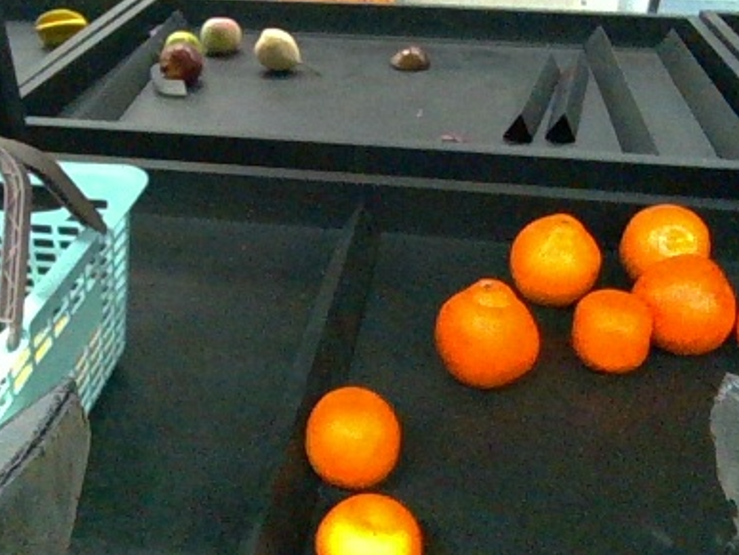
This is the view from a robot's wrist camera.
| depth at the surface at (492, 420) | 70.4 cm |
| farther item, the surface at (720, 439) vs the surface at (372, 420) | the surface at (372, 420) |
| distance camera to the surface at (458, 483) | 64.8 cm |
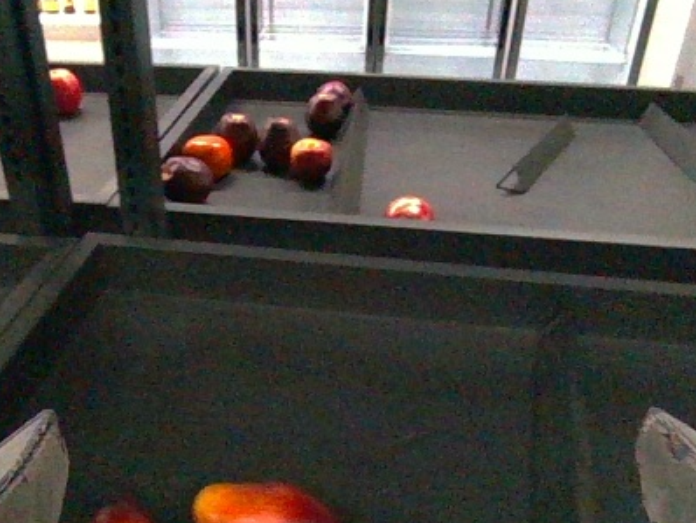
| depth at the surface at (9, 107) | 78.6 cm |
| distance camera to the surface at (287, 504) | 54.4 cm |
